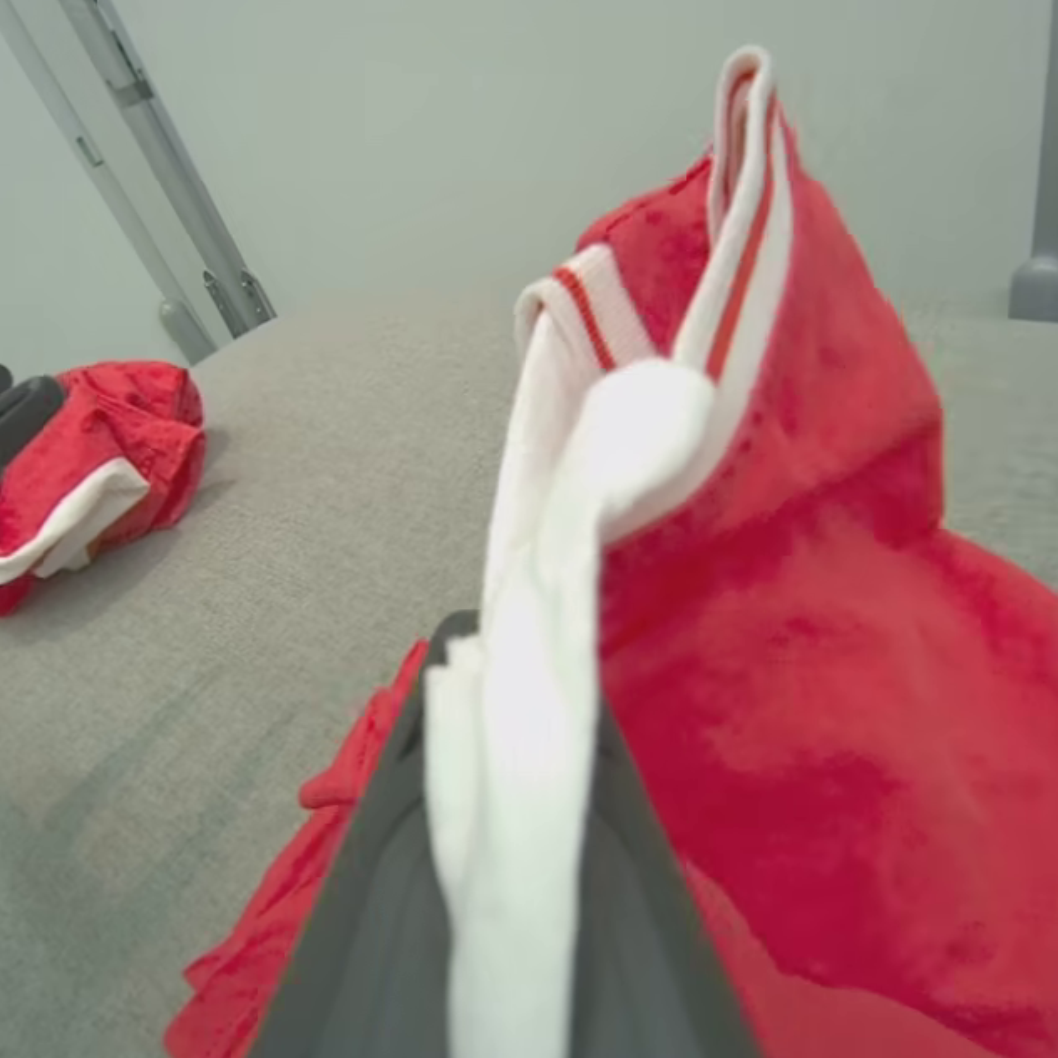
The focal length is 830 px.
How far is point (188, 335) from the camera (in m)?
1.198
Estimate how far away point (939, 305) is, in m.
0.642
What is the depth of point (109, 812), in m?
0.283
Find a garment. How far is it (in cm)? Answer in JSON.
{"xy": [96, 487], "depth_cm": 37.8}
